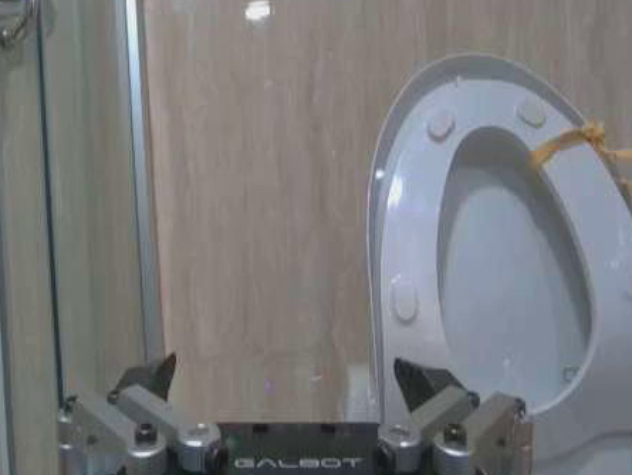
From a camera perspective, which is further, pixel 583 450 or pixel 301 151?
pixel 301 151

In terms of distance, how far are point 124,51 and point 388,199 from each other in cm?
56.6

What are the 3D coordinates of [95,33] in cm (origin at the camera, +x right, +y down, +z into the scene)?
(-38.2, -26.3, 74.7)

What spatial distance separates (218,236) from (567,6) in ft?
2.613

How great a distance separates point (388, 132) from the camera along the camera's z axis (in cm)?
70.1

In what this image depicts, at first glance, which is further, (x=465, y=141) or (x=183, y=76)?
(x=183, y=76)

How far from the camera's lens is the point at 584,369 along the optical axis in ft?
2.007

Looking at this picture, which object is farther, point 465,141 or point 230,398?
point 230,398

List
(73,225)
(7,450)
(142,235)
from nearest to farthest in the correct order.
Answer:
(7,450) < (73,225) < (142,235)

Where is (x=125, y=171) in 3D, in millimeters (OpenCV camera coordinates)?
(-365, -94, 833)

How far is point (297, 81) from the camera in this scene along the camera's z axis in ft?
3.064

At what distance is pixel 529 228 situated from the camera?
71.8 cm

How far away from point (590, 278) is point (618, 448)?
0.159 m

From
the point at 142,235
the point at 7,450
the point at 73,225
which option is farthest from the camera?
the point at 142,235

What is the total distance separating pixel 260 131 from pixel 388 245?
1.278 ft

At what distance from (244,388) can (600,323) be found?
1.897 ft

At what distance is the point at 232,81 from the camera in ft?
3.024

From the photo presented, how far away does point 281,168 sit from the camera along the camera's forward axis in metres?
0.920

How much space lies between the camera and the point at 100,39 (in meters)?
0.761

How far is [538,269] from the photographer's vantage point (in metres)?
0.712

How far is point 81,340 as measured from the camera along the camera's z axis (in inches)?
23.73

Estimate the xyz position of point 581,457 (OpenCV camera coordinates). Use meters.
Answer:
(0.326, 0.204, 0.611)

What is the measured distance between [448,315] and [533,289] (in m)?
0.131
